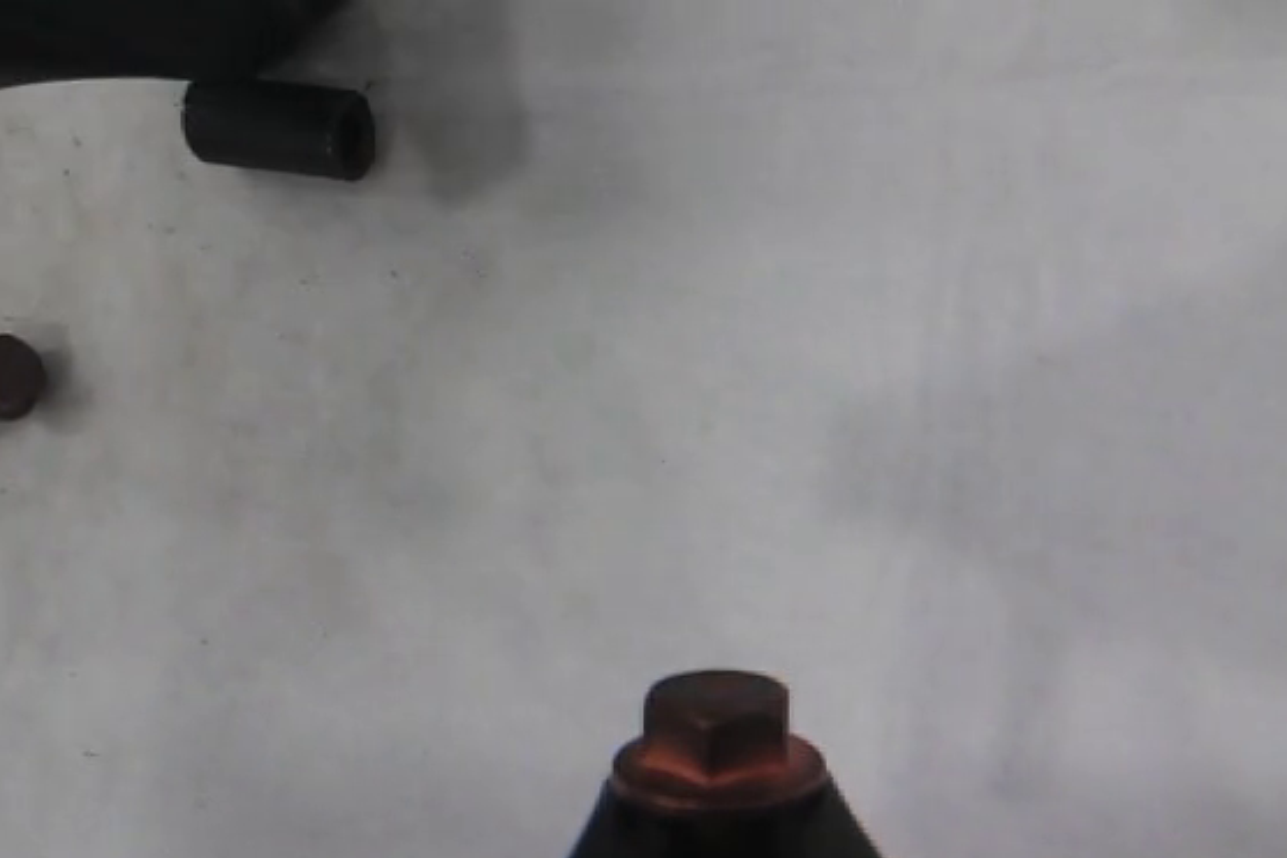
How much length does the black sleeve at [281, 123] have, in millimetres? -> 38 mm, roughly.
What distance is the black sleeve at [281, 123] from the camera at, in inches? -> 8.8 in, roughly.
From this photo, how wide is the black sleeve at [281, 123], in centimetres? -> It measures about 1.7 cm.
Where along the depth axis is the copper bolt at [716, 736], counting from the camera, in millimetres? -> 97 mm, roughly.
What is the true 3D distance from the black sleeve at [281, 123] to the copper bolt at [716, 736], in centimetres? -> I get 17.9 cm.
